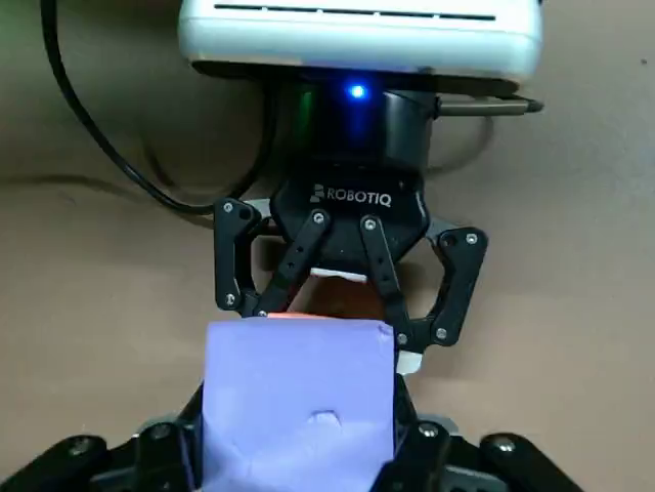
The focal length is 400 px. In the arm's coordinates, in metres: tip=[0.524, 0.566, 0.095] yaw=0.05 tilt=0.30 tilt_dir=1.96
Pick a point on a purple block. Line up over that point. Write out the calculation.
Purple block: at (299, 394)
Spot straight below the gripper: (307, 386)
Gap right in the image ≈ 0.003 m
Gap up in the image ≈ 0.004 m
Image right, in the arm's axes = (cos(yaw), sin(yaw)) = (cos(0.05), sin(0.05)) = (0.999, 0.050)
Image up, in the arm's axes = (-sin(yaw), cos(yaw)) = (-0.050, 0.999)
Move = gap right × image right + gap up × image up = 0.003 × (0.999, 0.050) + 0.004 × (-0.050, 0.999) = (0.003, 0.004) m
New position = tip + move = (0.524, 0.566) + (0.003, 0.004) = (0.527, 0.570) m
Length of the move = √(0.003² + 0.004²) = 0.005 m
Lined up already (within 0.02 m)? 0.005 < 0.02, so yes
